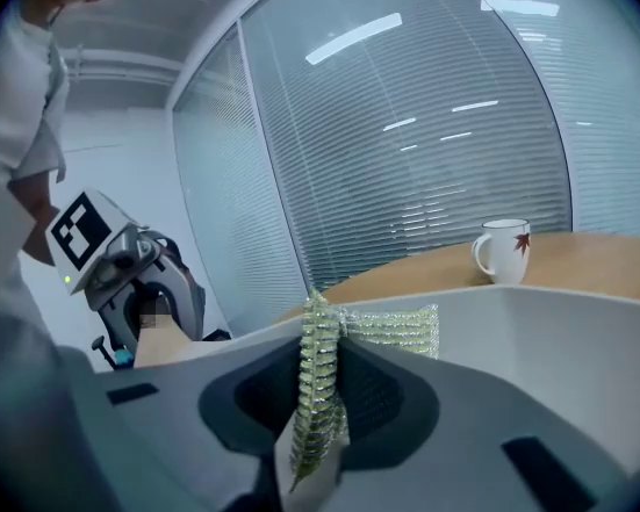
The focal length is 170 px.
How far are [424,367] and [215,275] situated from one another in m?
1.586

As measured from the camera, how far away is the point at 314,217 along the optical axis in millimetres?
735

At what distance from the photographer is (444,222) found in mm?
488

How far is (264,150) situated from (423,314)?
886mm

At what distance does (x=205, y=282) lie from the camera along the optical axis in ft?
4.736

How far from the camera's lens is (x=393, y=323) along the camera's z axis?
110mm

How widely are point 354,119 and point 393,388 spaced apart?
708mm

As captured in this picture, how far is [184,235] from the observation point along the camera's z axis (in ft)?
4.394

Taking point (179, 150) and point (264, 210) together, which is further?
point (179, 150)

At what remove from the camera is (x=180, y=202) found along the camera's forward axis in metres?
1.308

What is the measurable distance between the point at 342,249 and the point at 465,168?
1.718 feet

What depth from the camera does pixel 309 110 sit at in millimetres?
577

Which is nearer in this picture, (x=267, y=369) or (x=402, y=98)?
(x=267, y=369)

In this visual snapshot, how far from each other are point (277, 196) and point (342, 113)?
44.8 centimetres

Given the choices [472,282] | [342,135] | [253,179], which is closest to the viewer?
[472,282]

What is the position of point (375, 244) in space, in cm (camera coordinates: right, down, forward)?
(20.8, -4.3, 63.5)

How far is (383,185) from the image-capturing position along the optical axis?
55.1 cm

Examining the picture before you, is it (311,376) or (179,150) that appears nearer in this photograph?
(311,376)

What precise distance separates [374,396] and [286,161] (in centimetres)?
81.9

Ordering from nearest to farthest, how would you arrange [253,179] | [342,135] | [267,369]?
[267,369] → [342,135] → [253,179]

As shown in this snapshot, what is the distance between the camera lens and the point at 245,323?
1.346 m

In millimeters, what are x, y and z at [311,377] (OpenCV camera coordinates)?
(-5, 74, 95)

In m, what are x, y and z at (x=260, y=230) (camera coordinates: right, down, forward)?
(-0.319, -0.137, 0.914)
